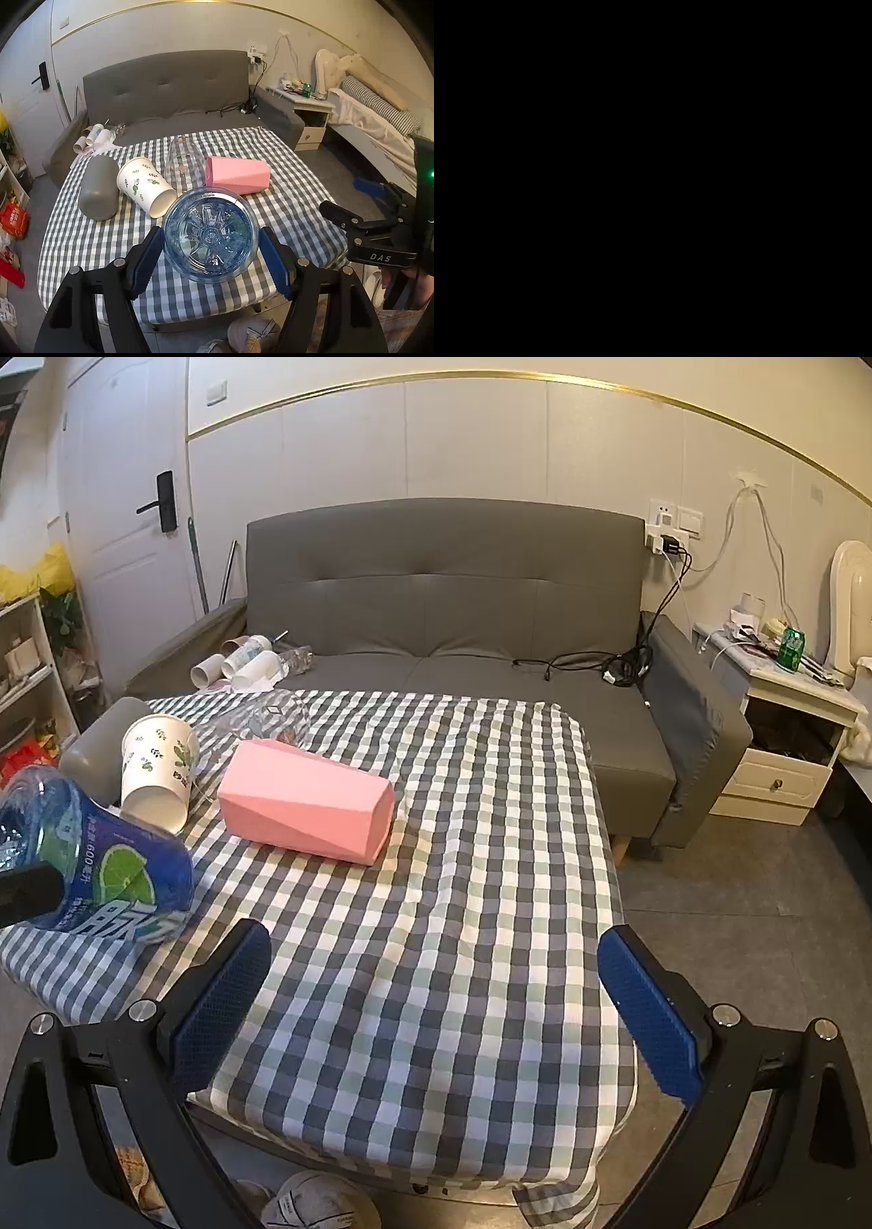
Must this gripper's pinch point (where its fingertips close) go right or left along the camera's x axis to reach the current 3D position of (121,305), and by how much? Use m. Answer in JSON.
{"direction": "left", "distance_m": 0.033}

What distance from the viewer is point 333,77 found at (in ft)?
3.276

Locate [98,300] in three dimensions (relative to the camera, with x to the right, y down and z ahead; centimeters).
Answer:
(-15.1, 15.2, 14.6)

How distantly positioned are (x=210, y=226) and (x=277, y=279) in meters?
0.054

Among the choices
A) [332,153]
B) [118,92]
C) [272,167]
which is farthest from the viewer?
[332,153]

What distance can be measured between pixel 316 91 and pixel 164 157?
160.6 centimetres

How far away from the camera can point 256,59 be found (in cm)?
91.6

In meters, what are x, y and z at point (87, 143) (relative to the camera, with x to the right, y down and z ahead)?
(-0.753, -0.258, 0.797)

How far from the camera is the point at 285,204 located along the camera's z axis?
0.865ft

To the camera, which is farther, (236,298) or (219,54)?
(219,54)

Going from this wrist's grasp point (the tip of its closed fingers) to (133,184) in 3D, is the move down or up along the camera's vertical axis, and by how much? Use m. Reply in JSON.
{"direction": "up", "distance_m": 0.037}

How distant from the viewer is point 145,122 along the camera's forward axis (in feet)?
3.160

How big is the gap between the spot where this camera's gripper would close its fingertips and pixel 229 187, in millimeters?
119

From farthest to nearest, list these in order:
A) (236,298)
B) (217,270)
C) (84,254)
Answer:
1. (84,254)
2. (236,298)
3. (217,270)

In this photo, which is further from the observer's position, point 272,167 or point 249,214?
point 272,167

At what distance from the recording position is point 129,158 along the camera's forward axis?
1.179 ft

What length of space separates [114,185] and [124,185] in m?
0.028

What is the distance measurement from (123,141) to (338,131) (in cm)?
162.2

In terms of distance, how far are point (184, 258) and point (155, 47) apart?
1.239 m

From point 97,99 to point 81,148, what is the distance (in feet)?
1.201

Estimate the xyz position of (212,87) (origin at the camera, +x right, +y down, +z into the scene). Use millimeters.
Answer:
(10, -655, 970)

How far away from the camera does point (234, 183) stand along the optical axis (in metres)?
0.240

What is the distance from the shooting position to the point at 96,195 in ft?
0.669

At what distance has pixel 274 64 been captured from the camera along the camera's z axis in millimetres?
1013

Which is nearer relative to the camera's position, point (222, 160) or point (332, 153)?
point (222, 160)

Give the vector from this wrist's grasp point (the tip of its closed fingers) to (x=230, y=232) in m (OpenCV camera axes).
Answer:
(0.013, -0.004, -0.025)

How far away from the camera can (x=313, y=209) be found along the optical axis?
254 mm
